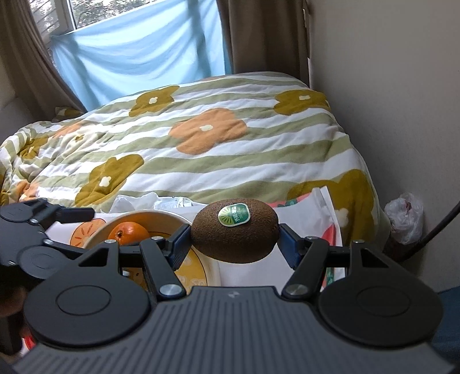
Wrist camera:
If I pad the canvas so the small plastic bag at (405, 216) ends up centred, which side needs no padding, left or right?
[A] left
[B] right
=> [A] left
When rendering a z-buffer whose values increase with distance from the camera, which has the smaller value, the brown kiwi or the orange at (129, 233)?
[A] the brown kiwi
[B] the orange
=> [A] the brown kiwi
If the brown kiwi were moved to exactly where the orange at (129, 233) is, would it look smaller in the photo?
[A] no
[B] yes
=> [B] yes
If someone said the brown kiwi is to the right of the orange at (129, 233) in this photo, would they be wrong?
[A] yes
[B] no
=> [B] no
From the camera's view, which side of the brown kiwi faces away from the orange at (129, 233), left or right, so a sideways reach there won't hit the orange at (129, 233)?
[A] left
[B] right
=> [B] right
